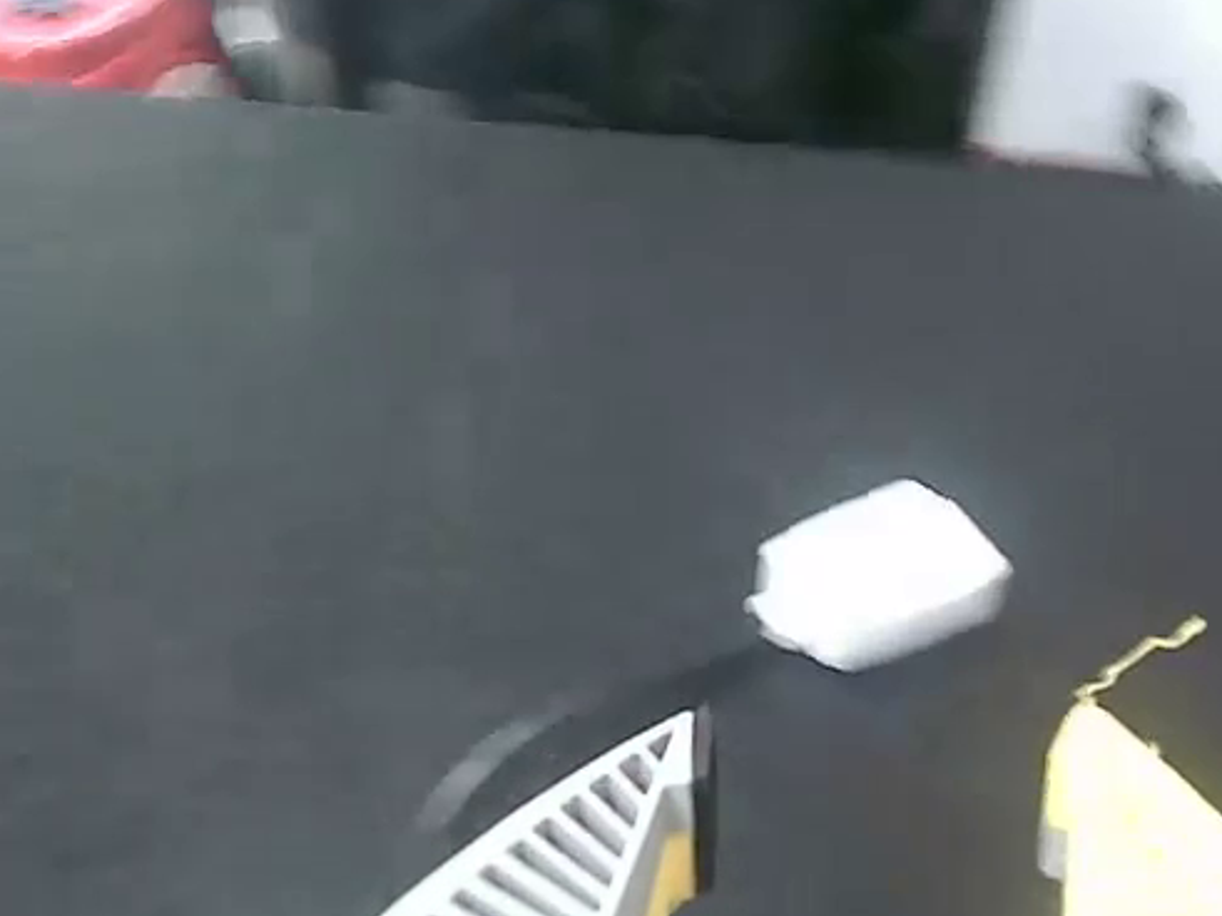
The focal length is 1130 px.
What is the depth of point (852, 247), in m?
0.404
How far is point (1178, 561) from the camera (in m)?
0.321
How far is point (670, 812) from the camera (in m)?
0.114
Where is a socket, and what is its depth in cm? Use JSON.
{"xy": [877, 573], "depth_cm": 28.1}
